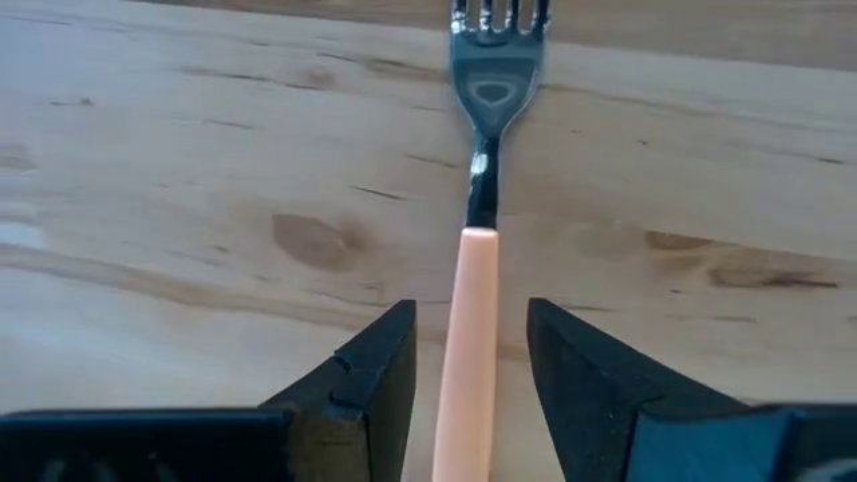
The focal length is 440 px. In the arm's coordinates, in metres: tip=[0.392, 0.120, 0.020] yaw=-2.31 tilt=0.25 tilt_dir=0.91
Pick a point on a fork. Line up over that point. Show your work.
Fork: at (472, 308)
Going straight down, the gripper lands at: (489, 275)
Offset right in the image ≈ -0.004 m
Offset up in the image ≈ -0.012 m
Image right, in the arm's axes = (cos(yaw), sin(yaw)) = (cos(-2.31), sin(-2.31)) = (-0.674, -0.739)
Image up, in the arm's axes = (-sin(yaw), cos(yaw)) = (0.739, -0.674)
Move = offset right * image right + offset up * image up = -0.004 * (-0.674, -0.739) + (-0.012) * (0.739, -0.674) = (-0.006, 0.011) m
New position = tip + move = (0.392, 0.120) + (-0.006, 0.011) = (0.386, 0.131) m
Distance to move = sqrt((-0.006)^2 + 0.011^2) = 0.013 m
Lined up already (within 0.02 m)? 0.013 < 0.02, so yes
